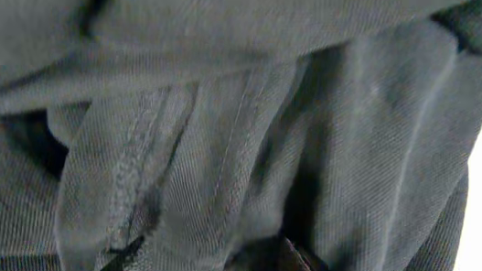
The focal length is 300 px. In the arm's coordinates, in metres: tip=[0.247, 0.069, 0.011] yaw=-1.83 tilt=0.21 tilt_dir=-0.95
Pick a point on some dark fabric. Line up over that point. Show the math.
Dark fabric: pixel (235, 114)
Where the gripper would land: (222, 250)
Gap right in the picture ≈ 0.004 m
Gap up in the picture ≈ 0.043 m
Picture right, in the arm's axes = (cos(yaw), sin(yaw)) = (cos(-1.83), sin(-1.83)) = (-0.256, -0.967)
Picture up, in the arm's axes = (-sin(yaw), cos(yaw)) = (0.967, -0.256)
Move = gap right × picture right + gap up × picture up = 0.004 × (-0.256, -0.967) + 0.043 × (0.967, -0.256) = (0.041, -0.015) m
New position = tip + move = (0.247, 0.069) + (0.041, -0.015) = (0.288, 0.054) m
Distance to move = √(0.041² + (-0.015)²) = 0.044 m
Lined up to begin with (within 0.02 m)? 0.044 ≥ 0.02, so no
